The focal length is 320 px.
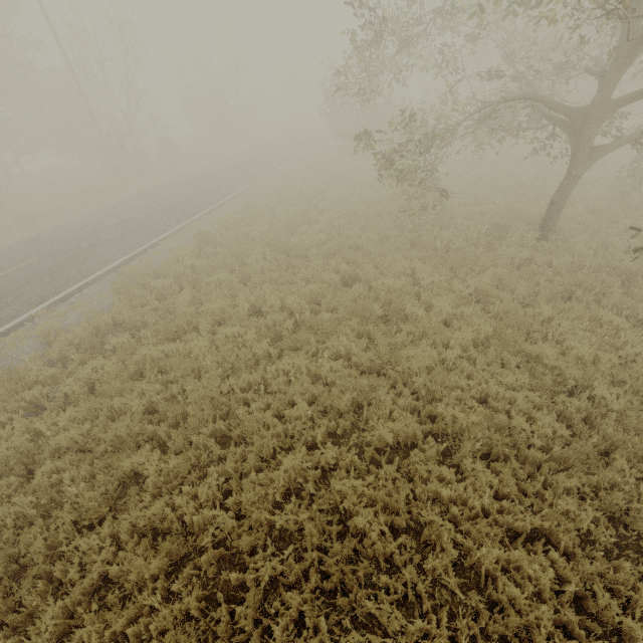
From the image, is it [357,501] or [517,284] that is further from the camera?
[517,284]

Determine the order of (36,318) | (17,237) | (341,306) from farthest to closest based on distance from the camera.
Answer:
(17,237) → (36,318) → (341,306)

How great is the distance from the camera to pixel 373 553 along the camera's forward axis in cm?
427

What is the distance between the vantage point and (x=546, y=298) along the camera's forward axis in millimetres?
7805

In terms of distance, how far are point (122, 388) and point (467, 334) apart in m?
7.48

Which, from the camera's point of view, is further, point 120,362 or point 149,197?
point 149,197

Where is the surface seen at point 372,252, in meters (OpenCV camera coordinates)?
(1.68, -2.28, 10.65)

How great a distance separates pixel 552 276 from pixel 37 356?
45.0 feet

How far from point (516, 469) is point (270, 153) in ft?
94.0

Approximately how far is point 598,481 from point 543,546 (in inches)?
53.1

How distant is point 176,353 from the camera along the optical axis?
7.64 metres

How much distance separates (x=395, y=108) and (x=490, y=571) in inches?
1020

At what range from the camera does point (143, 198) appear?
18.8 metres

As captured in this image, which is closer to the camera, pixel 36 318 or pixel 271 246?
pixel 36 318

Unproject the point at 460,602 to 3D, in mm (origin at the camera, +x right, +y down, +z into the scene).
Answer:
(1697, 3424, 3920)

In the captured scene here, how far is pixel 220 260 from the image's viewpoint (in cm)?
1095

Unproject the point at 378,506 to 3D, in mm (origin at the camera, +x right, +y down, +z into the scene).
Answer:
(807, 2635, 4570)

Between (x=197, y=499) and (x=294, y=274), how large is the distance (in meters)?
7.12

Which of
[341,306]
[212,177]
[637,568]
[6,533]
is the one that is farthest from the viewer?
[212,177]

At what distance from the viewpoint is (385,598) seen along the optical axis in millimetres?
3842

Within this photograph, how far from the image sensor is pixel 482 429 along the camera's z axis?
539 cm

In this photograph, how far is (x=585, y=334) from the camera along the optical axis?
6992 mm
